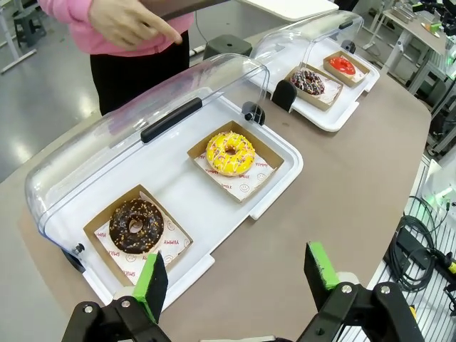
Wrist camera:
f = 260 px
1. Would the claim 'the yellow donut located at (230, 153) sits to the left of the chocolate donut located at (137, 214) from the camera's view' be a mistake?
Yes.
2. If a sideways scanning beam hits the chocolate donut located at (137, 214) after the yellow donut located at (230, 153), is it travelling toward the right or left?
Left.
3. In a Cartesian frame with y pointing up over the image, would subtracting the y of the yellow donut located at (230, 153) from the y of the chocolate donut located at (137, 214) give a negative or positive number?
Negative.
